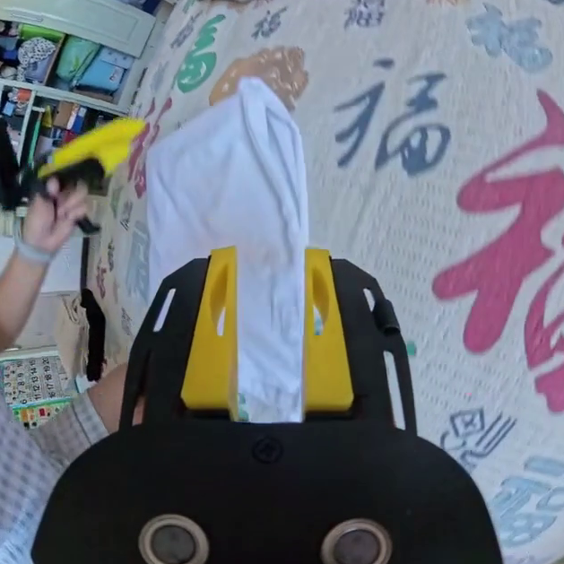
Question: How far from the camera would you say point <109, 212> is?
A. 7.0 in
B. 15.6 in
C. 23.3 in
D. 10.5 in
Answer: C

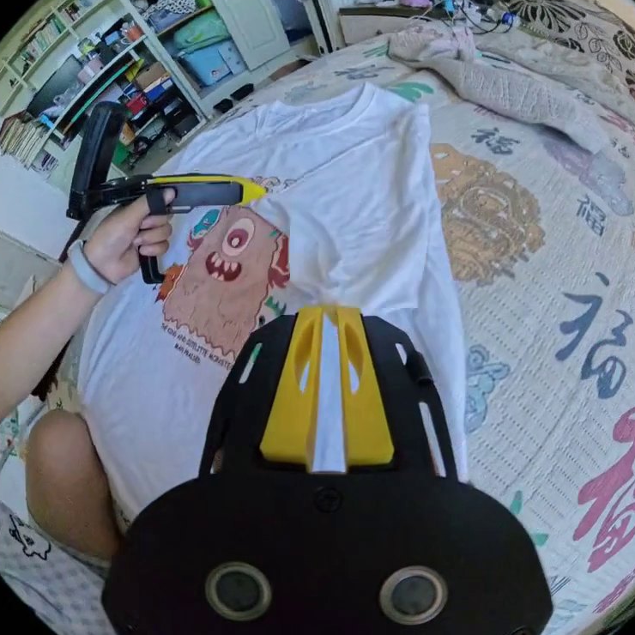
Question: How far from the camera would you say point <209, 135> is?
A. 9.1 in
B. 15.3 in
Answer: B

